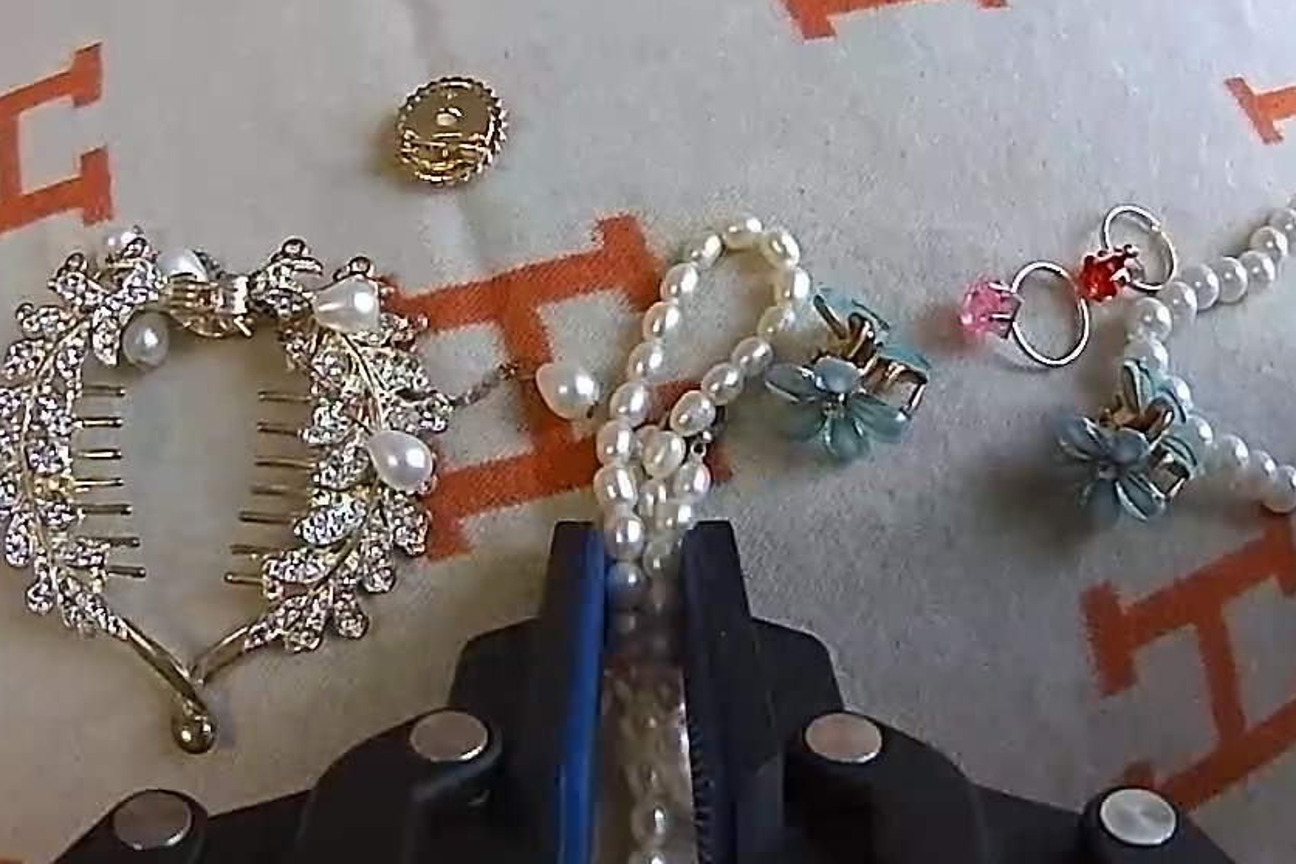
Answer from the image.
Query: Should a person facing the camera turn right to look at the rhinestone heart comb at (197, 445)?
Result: yes
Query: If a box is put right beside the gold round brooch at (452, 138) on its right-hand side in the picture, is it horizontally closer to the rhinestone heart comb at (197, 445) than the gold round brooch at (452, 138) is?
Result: no
